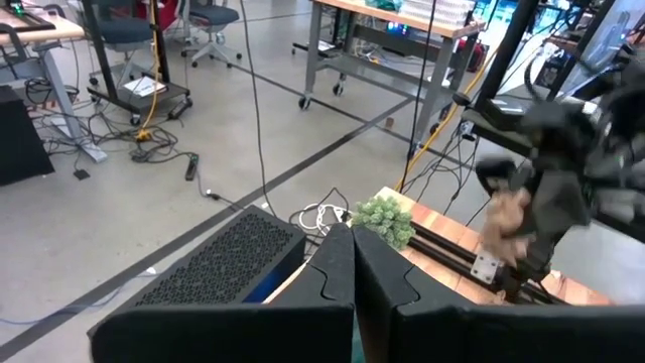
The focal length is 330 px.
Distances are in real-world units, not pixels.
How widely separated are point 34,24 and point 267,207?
1.528 metres

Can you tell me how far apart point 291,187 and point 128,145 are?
1270 mm

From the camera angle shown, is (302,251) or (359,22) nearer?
(302,251)

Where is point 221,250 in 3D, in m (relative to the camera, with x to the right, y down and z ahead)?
(-0.326, 0.207, 1.022)

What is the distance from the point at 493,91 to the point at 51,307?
1.913 metres

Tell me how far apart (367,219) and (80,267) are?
1.534 meters

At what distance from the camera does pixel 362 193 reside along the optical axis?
227.9cm

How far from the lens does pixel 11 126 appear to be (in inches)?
72.01

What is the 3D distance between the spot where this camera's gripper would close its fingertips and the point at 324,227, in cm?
182.6

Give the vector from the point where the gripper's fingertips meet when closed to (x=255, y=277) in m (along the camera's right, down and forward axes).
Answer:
(-0.216, 0.257, 0.855)

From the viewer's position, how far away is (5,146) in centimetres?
185.0

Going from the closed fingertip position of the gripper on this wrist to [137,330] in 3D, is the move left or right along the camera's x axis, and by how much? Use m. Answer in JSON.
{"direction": "left", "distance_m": 0.030}

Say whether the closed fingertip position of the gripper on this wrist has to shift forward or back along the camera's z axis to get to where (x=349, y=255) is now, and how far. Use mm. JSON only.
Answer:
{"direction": "back", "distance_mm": 29}

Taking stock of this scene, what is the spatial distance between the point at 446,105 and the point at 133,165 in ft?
8.499

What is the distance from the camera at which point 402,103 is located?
367.5cm

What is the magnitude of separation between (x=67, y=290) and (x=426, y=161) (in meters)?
2.435

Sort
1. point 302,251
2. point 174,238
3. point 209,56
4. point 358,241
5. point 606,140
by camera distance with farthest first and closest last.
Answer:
point 209,56 → point 174,238 → point 302,251 → point 606,140 → point 358,241

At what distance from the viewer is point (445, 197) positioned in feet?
7.704

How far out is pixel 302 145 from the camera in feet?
8.836

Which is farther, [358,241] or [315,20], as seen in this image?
[315,20]

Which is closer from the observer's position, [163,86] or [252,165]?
[252,165]

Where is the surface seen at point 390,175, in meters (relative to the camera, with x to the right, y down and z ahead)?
(0.502, -0.066, 2.505)

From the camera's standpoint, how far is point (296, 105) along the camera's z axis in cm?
328.4

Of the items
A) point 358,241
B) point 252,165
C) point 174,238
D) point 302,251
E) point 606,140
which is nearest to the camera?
point 358,241

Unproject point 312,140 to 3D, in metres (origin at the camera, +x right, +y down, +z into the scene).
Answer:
(-0.103, -0.372, 2.774)

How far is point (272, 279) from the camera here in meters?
1.019

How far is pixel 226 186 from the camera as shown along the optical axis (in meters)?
2.162
